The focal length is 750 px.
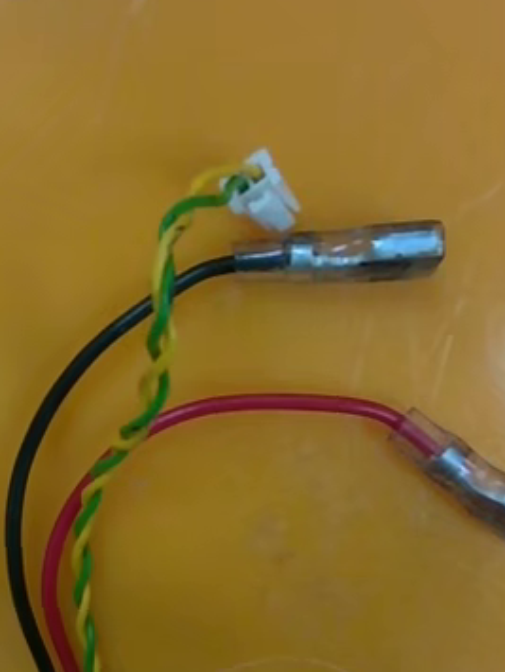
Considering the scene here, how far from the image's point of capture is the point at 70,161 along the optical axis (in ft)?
0.274

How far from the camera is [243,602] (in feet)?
0.299

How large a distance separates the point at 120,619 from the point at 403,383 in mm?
45

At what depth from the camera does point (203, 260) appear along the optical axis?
0.284ft

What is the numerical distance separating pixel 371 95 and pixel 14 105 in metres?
0.039

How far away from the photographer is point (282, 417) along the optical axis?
8.9cm

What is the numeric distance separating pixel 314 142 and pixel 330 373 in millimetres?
26

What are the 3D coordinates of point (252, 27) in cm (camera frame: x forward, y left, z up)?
(8.5, 0.0, 3.3)

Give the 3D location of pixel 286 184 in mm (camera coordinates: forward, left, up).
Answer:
(87, -4, 17)

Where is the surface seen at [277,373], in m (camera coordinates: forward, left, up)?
(0.089, -0.003, -0.005)

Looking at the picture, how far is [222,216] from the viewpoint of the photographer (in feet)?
0.283

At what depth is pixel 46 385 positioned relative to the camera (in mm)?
86

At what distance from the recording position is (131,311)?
0.281 ft

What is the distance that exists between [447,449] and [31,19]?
6.7 cm

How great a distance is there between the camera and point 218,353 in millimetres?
88

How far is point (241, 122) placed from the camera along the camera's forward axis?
0.085 m

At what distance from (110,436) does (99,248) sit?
0.022m

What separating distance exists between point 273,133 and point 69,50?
24mm
